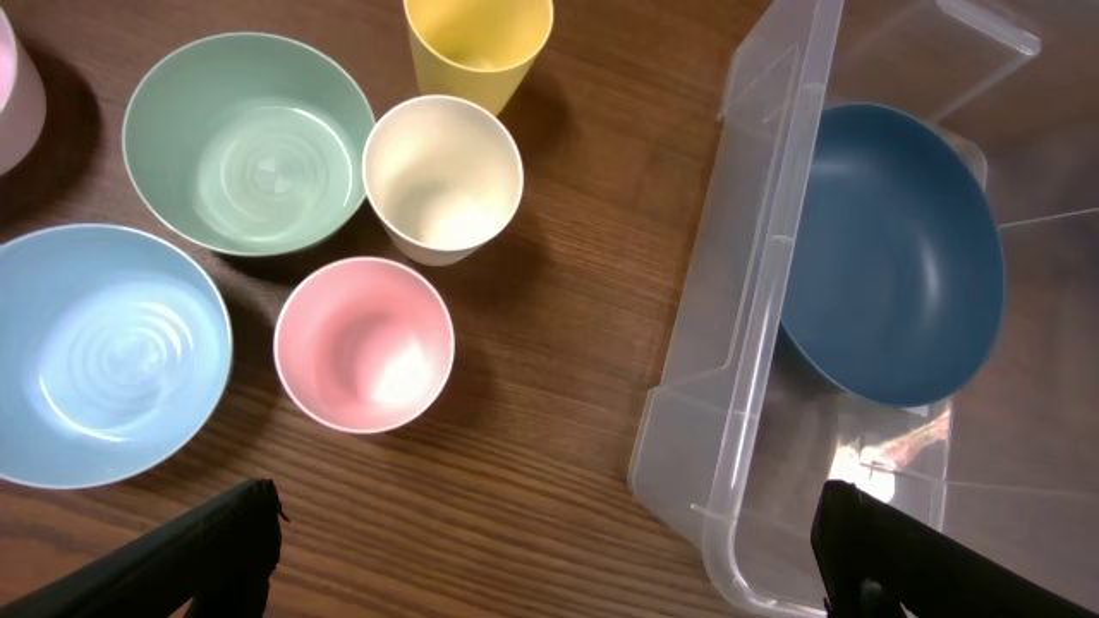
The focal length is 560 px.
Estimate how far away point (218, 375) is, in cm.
28.1
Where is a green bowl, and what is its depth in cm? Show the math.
Position in the image: (249, 117)
Edges: (232, 253), (259, 33)
Span in the image = √((259 − 232)² + (253 − 33)²) = 222 px
Actual span ≈ 11.7 cm
Distance from the camera = focal length × actual span / span in the image = 560 × 11.7 / 222 = 29.5 cm
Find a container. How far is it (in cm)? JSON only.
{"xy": [974, 62], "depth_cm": 37.8}
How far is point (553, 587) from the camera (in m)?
0.329
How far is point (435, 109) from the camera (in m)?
0.272
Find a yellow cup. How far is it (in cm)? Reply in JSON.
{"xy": [478, 36], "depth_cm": 34.9}
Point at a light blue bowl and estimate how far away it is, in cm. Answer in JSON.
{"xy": [115, 333], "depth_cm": 29.2}
